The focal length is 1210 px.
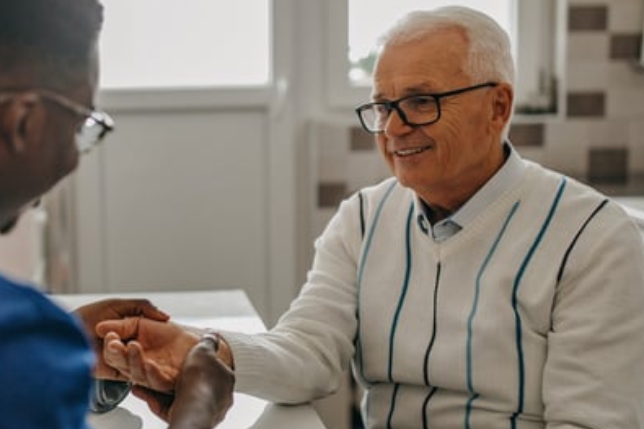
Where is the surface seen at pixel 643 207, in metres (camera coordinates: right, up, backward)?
(0.76, 0.01, -2.95)

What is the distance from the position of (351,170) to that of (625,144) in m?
0.83

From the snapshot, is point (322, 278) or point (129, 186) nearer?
point (322, 278)

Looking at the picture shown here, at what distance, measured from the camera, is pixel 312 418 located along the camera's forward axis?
1.68 m

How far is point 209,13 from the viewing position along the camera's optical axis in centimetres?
363

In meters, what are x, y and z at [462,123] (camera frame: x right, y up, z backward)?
(0.20, 0.13, -1.75)

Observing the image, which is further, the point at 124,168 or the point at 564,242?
the point at 124,168

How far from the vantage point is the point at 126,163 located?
3575mm

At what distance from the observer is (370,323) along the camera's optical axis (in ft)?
5.95

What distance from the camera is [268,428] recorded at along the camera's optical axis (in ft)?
5.31

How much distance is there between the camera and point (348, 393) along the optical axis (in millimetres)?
3675

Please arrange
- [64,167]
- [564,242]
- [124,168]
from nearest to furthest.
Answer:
[64,167]
[564,242]
[124,168]

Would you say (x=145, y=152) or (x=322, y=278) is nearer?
(x=322, y=278)

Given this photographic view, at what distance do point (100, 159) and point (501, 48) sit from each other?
198 cm

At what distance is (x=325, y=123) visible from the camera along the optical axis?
3.62 m

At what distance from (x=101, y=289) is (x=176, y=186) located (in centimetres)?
39

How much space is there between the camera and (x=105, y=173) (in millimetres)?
3564

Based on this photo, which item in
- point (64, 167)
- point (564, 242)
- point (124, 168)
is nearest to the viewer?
point (64, 167)

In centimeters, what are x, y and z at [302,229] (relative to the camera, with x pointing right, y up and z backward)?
(-6, -4, -368)

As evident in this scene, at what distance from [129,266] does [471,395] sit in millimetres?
2077

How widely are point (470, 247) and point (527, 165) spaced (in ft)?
0.54

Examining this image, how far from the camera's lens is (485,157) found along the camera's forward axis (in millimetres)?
1784

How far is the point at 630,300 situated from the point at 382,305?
14.3 inches
